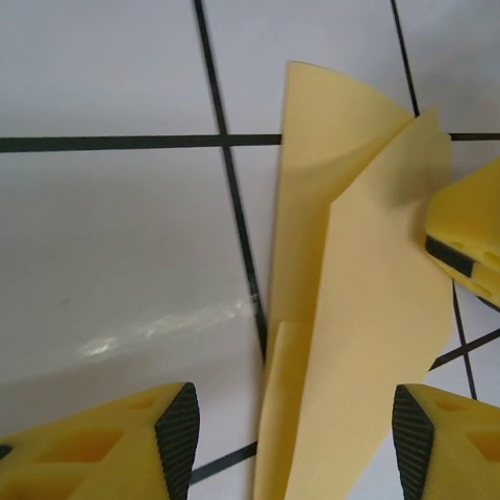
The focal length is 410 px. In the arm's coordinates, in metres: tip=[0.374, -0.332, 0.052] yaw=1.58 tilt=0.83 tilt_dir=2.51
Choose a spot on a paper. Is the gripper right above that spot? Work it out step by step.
Paper: pixel (361, 302)
Going straight down, the gripper lands at: (223, 381)
Error right in the picture ≈ 0.056 m
Error up in the picture ≈ 0.025 m
Picture right, in the arm's axes = (cos(yaw), sin(yaw)) = (cos(1.58), sin(1.58)) = (-0.009, 1.000)
Picture up, in the arm's axes = (-sin(yaw), cos(yaw)) = (-1.000, -0.009)
Move = error right × picture right + error up × picture up = 0.056 × (-0.009, 1.000) + 0.025 × (-1.000, -0.009) = (-0.026, 0.056) m
New position = tip + move = (0.374, -0.332) + (-0.026, 0.056) = (0.348, -0.276) m
Distance to move = √((-0.026)² + 0.056²) = 0.062 m
Lined up (within 0.02 m)? 0.062 ≥ 0.02, so no
